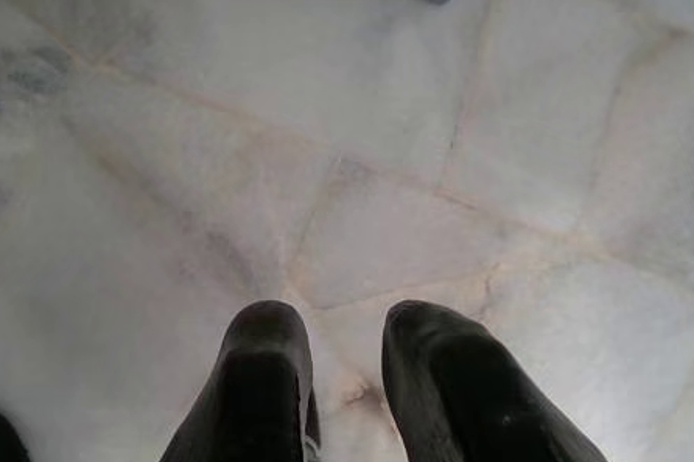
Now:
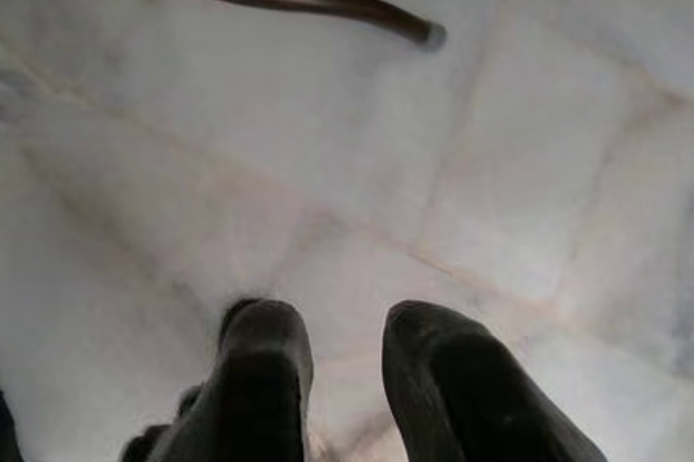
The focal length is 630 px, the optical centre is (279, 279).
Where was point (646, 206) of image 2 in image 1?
[659, 133]
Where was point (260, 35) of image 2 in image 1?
[279, 0]
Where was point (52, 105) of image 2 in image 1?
[88, 76]
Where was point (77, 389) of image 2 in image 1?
[121, 341]
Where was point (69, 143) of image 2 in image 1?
[105, 110]
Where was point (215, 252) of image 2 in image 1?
[248, 202]
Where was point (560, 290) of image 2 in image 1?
[584, 218]
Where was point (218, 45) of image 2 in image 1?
[241, 12]
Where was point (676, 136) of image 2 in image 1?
[681, 66]
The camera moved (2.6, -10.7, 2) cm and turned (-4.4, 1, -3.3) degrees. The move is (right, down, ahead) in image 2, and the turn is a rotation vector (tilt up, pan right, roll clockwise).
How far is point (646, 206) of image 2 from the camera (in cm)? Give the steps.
Same point in image 1: (659, 133)
Lens distortion: small
Without the rotation = (659, 133) rotated by (4.4, -1, 3.3) degrees = (661, 105)
Shift in y = 105 − 206 = -101 px
Pixels from centre = 105 − 279 = -174 px
Depth = (focal length × move down − pixels from centre × move ahead) ÷ shift = (630 × (-10.7) − (-174) × 2) ÷ (-101) = (-6741 − (-348)) ÷ (-101) = -6393 ÷ (-101) = 63.3 cm
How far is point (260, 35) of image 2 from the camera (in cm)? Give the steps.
Same point in image 1: (279, 0)
Lens distortion: small
Without the rotation = (279, 0) rotated by (4.4, -1, 3.3) degrees = (286, -60)
Shift in y = -60 − 35 = -95 px
Pixels from centre = -60 − 279 = -339 px
Depth = (focal length × move down − pixels from centre × move ahead) ÷ shift = (630 × (-10.7) − (-339) × 2) ÷ (-95) = (-6741 − (-678)) ÷ (-95) = -6063 ÷ (-95) = 63.8 cm
